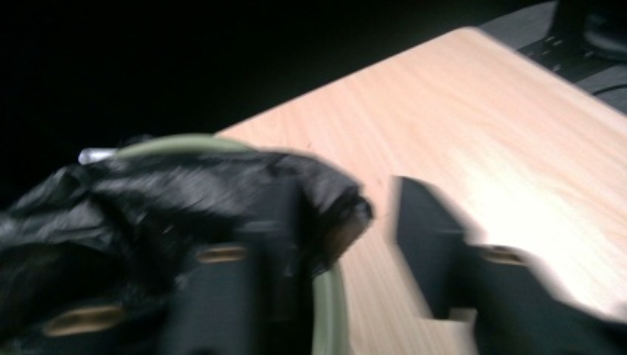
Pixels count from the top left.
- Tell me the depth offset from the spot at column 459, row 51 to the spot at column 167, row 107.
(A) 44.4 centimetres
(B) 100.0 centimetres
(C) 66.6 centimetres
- C
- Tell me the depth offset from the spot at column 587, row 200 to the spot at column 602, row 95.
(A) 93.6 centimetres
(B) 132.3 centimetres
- A
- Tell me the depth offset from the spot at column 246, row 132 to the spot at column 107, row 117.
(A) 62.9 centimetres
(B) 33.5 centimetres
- A
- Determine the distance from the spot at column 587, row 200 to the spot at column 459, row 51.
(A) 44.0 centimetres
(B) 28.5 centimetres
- B
